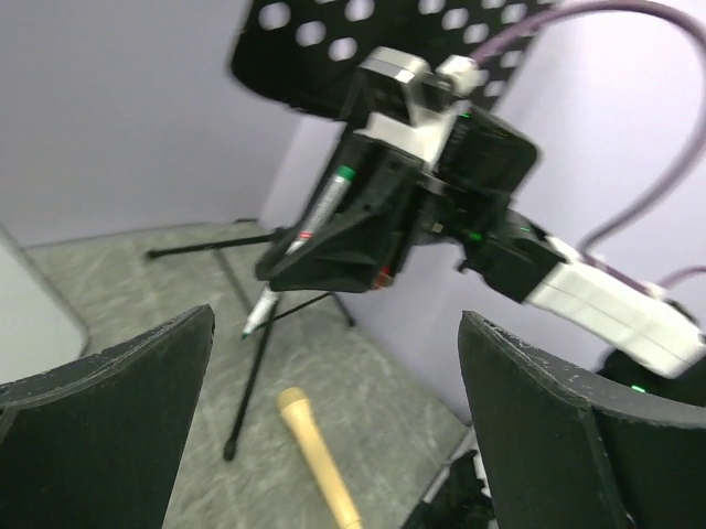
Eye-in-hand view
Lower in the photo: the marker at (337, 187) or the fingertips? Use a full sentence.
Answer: In the photo, the fingertips appear lower than the marker at (337, 187).
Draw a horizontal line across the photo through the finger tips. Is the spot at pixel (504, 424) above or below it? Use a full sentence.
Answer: The spot at pixel (504, 424) appears below the finger tips in the photo.
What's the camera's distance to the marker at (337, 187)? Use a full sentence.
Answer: The depth of the marker at (337, 187) is 29.1 cm.
